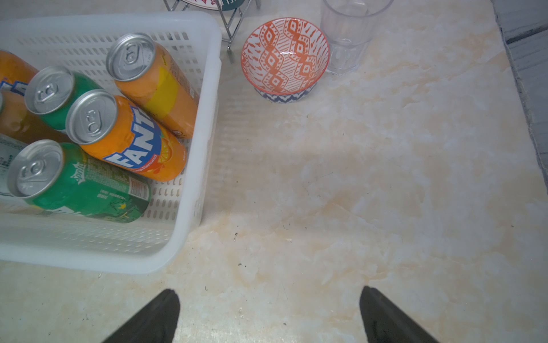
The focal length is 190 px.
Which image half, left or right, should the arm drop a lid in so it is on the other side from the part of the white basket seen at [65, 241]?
right
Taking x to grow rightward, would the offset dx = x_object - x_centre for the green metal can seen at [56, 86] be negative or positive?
negative
